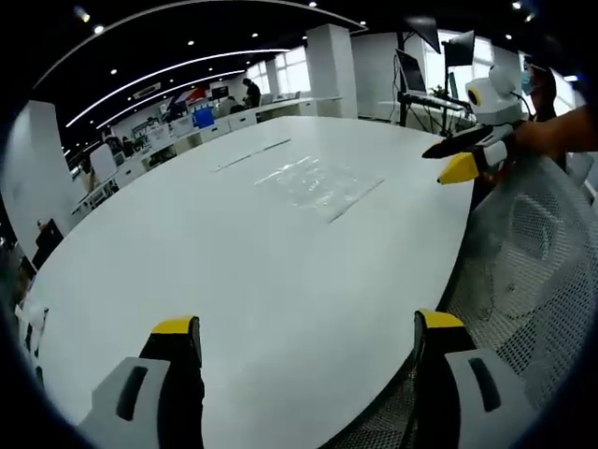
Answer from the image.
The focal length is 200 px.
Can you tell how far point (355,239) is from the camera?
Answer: Estimated at 24.4 centimeters.
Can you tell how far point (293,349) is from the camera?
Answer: Estimated at 14.8 centimeters.
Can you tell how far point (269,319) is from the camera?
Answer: Estimated at 17.4 centimeters.
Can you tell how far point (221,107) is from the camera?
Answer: Estimated at 341.0 centimeters.
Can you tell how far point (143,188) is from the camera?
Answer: Estimated at 58.9 centimeters.
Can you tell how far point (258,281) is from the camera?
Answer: Estimated at 21.2 centimeters.
